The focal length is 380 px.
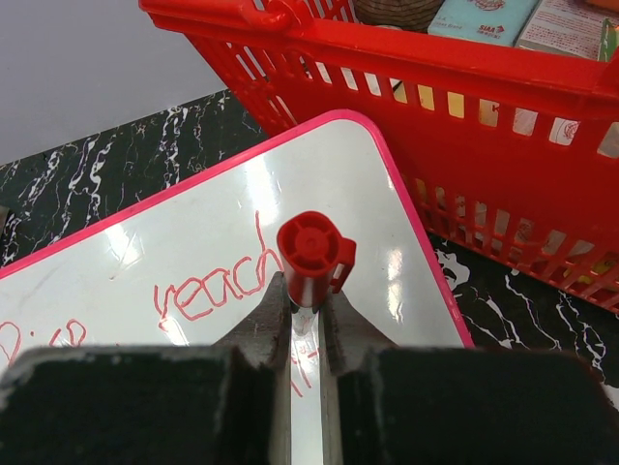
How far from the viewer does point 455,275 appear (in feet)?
1.11

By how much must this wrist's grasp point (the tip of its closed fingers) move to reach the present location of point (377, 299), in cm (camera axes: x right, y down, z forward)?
(4.0, 1.9, 7.9)

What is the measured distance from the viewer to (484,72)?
0.14 meters

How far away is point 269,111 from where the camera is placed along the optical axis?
0.32 m

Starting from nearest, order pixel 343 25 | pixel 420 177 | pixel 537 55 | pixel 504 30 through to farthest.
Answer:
pixel 537 55 < pixel 343 25 < pixel 420 177 < pixel 504 30

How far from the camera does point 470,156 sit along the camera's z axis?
209 millimetres

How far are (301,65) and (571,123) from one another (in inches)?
5.62

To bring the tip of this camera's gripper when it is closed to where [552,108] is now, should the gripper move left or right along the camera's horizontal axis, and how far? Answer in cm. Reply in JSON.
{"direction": "right", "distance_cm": 8.8}

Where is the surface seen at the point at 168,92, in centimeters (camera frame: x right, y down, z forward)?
(-22.1, -22.0, 57.5)

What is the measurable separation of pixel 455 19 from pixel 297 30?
211mm

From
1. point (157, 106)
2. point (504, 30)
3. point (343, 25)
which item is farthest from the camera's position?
point (157, 106)

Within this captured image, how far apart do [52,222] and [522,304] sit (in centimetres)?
61.7

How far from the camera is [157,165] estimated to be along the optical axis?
542 millimetres

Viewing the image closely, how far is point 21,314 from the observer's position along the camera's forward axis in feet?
0.81

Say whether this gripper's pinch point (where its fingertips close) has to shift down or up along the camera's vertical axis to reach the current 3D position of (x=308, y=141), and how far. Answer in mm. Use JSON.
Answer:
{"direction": "up", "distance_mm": 75}

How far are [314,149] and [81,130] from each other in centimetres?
57.4

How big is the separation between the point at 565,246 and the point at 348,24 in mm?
186

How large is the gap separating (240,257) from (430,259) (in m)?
0.12

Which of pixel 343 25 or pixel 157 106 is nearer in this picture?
pixel 343 25

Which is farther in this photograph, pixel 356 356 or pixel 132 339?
pixel 132 339

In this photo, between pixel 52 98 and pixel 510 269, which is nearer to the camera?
pixel 510 269

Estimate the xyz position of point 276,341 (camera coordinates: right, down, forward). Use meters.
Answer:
(-0.008, 0.023, 0.083)

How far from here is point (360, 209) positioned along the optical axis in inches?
8.85

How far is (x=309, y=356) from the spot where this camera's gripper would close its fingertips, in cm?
10.1

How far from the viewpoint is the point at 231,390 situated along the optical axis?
4.0 cm

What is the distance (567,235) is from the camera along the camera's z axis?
225 mm

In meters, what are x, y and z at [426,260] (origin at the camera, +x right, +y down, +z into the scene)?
(0.067, 0.014, 0.226)
